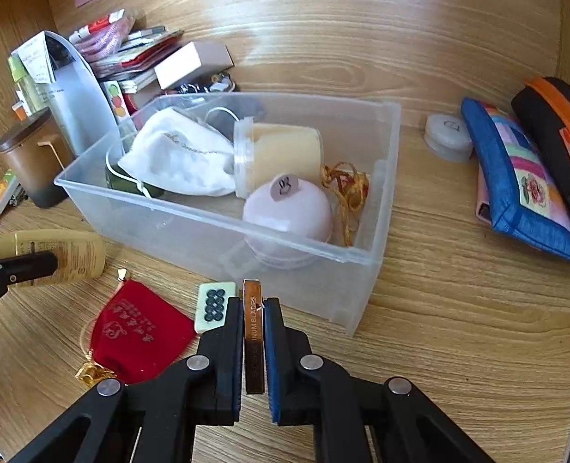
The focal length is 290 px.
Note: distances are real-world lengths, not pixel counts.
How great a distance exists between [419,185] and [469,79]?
0.541 ft

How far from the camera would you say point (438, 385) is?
136 mm

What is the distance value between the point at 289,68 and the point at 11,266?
0.36m

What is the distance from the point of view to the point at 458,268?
0.19 m

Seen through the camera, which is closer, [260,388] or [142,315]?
[260,388]

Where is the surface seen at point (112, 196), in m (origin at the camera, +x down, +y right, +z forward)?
(-0.024, -0.111, 0.158)

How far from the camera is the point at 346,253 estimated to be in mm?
113

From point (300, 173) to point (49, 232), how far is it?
19.7 centimetres

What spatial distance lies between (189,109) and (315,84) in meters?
0.16

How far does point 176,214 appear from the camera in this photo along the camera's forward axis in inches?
5.55

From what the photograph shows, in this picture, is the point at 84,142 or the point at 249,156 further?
the point at 84,142

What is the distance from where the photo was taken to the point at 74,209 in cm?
27.6

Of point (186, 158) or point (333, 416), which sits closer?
point (333, 416)

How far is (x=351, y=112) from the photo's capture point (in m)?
0.22

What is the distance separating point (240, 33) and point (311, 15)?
0.319 ft

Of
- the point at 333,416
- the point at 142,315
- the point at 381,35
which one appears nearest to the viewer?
the point at 333,416

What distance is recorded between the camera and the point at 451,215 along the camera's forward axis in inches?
8.95

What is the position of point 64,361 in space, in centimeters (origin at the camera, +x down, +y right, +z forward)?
(9.9, -16.3, 15.1)

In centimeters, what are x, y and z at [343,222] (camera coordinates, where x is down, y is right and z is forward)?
(-0.7, 4.5, 21.6)

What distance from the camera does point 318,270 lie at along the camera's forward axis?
12.8cm

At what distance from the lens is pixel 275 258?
13.6 cm

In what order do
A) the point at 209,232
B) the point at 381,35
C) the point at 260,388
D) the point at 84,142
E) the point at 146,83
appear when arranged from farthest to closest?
the point at 84,142 > the point at 146,83 > the point at 381,35 > the point at 209,232 > the point at 260,388

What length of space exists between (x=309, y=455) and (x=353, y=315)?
0.08 m
